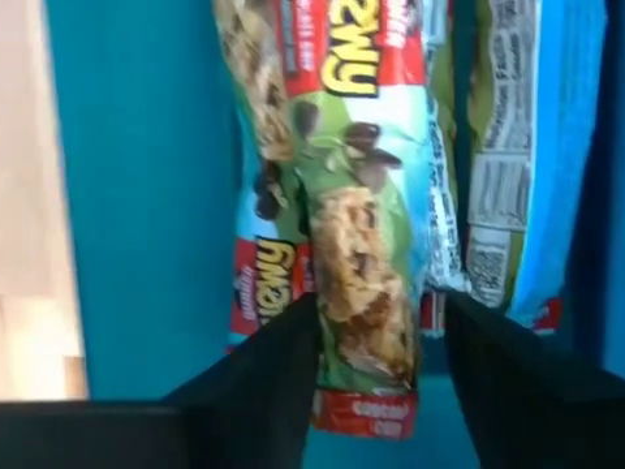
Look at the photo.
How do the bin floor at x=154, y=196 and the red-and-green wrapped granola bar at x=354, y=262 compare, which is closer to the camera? the red-and-green wrapped granola bar
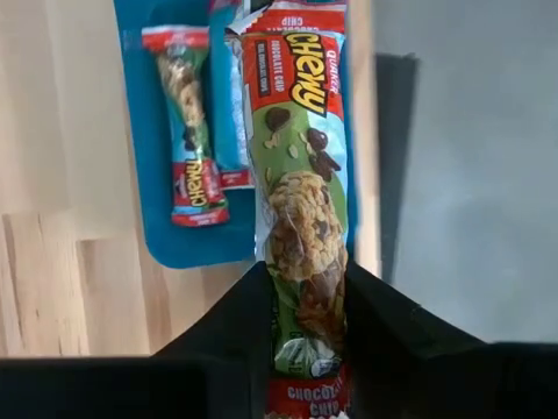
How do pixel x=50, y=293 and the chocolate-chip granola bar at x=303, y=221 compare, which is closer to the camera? the chocolate-chip granola bar at x=303, y=221
